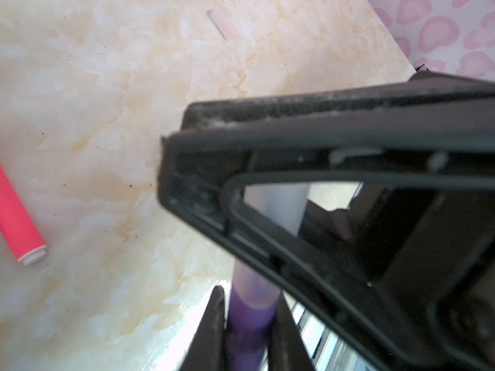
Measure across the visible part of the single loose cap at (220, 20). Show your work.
Physical size ≈ 4.2 cm
Edges: (212, 9), (233, 38)
Size in pixels = sqrt((233 - 212)^2 + (38 - 9)^2) = 36 px
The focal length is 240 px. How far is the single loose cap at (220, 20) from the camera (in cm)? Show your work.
Distance = focal length * physical size / size in pixels = 240 * 4.2 / 36 = 28.0 cm
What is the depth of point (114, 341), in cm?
17.2
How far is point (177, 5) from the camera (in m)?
0.282
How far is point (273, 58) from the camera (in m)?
0.332
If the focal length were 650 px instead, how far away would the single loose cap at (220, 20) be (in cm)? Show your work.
Distance = focal length * physical size / size in pixels = 650 * 4.2 / 36 = 75.8 cm
